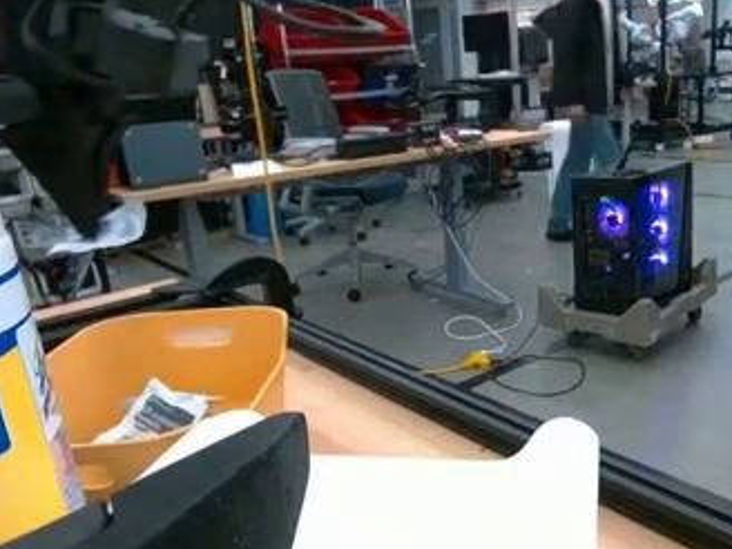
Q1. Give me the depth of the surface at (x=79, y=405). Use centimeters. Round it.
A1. 53 cm.

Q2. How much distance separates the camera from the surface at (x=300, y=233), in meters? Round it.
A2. 4.39 m.

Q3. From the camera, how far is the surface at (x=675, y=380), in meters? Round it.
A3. 2.34 m.

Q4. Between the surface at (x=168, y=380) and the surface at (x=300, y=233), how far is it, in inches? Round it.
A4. 152 in.

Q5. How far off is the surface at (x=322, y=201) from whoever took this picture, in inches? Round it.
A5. 170 in.

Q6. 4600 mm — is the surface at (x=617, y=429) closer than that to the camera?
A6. Yes.

